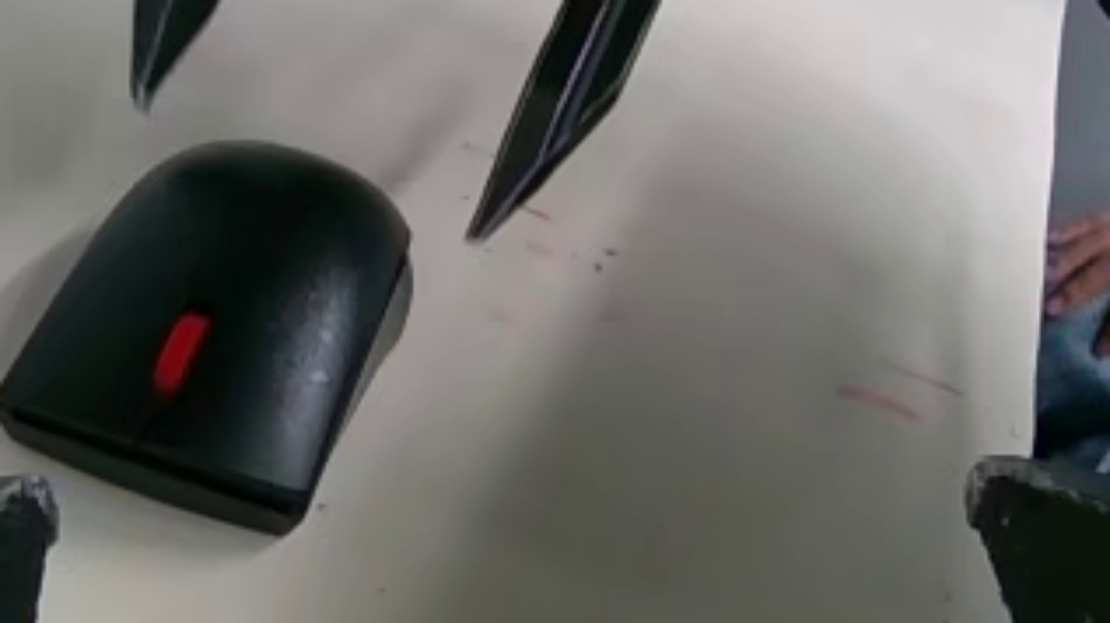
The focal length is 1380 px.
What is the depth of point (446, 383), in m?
0.29
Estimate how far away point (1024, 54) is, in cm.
56.5
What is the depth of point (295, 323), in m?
0.26
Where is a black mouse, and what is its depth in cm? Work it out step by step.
Location: (194, 369)
Opposite edges: (82, 255), (358, 393)
Apparent size = √((358 - 82)² + (393 - 255)²) = 309 px
Actual size ≈ 5.9 cm
Distance = focal length · actual size / apparent size = 1380 · 5.9 / 309 = 26.3 cm
